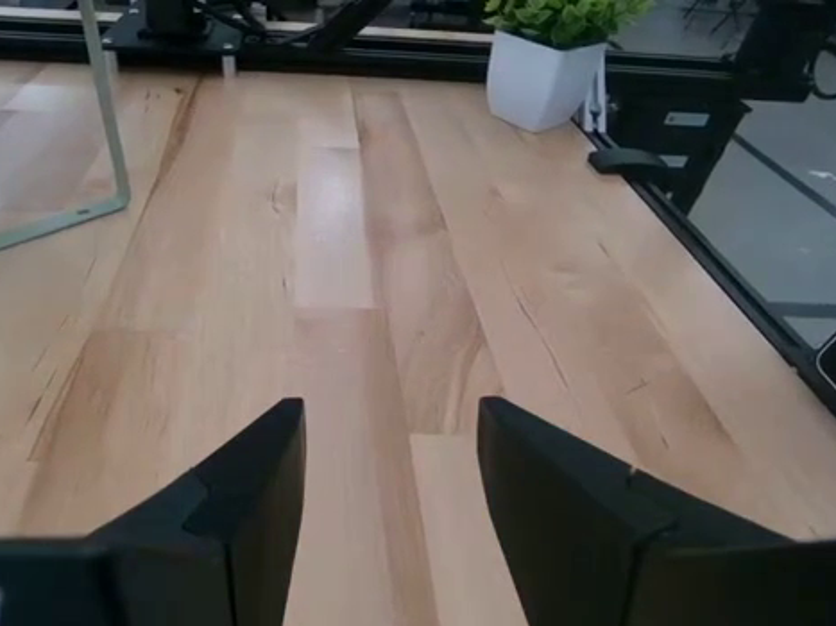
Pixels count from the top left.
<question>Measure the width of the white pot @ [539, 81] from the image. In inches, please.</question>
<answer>around 3.3in</answer>
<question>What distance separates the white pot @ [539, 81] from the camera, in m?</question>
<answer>around 0.449m</answer>
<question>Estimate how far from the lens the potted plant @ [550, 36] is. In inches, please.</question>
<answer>around 16.9in</answer>
